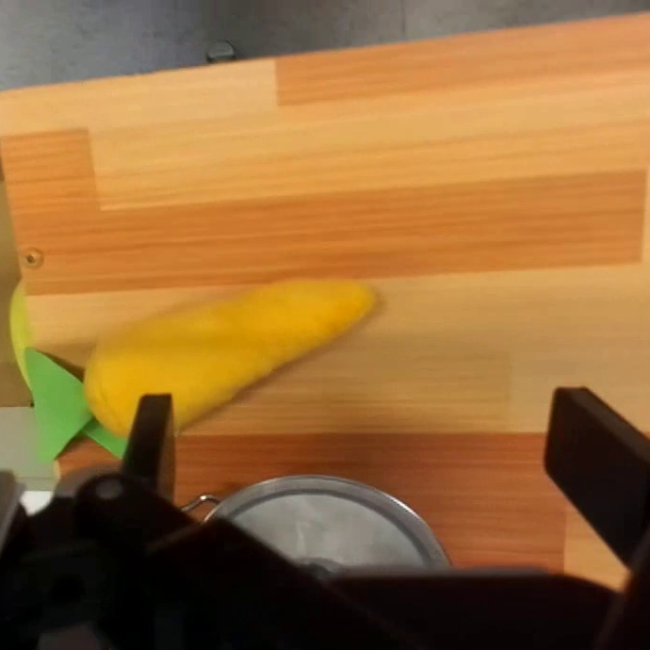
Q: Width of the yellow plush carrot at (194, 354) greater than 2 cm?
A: Yep
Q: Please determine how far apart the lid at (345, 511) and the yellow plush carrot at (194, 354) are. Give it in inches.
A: 2.9 in
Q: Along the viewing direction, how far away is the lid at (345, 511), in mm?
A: 234 mm
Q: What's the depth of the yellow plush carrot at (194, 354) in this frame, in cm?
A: 23.8 cm
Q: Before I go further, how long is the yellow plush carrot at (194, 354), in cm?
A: 10.7 cm
